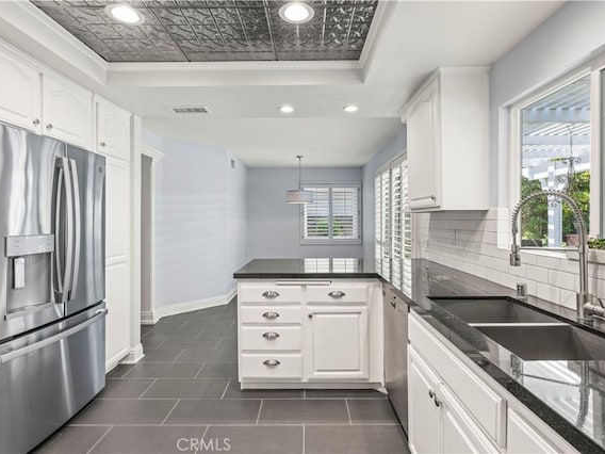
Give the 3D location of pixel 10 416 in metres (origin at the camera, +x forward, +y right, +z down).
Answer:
(1.92, -1.49, 0.96)

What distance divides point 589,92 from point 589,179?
42 cm

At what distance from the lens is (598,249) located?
4.89ft

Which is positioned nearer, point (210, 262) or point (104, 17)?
point (104, 17)

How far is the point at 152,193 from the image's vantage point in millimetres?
4985

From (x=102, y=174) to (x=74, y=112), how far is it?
46 centimetres

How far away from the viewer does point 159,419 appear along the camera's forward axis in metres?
2.52

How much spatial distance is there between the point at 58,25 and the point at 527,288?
3.05 metres

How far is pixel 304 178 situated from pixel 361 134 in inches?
130

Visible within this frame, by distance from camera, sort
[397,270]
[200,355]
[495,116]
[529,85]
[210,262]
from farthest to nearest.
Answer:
[210,262], [200,355], [397,270], [495,116], [529,85]

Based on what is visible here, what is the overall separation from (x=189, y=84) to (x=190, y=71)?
0.29 ft

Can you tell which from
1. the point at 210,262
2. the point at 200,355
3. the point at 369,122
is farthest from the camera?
the point at 210,262

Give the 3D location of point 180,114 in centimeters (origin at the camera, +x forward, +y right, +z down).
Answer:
(337, -110, -101)

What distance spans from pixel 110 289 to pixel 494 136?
123 inches

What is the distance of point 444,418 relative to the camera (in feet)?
4.71

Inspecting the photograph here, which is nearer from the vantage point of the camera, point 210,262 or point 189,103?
point 189,103

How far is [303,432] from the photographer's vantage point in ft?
7.71

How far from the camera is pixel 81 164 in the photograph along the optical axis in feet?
8.08

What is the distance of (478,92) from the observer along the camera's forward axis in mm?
2418

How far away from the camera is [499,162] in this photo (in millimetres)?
2305

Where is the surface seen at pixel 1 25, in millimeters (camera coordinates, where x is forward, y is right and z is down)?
(1930, -1541, -1034)

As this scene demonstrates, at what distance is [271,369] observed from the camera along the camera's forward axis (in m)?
2.88
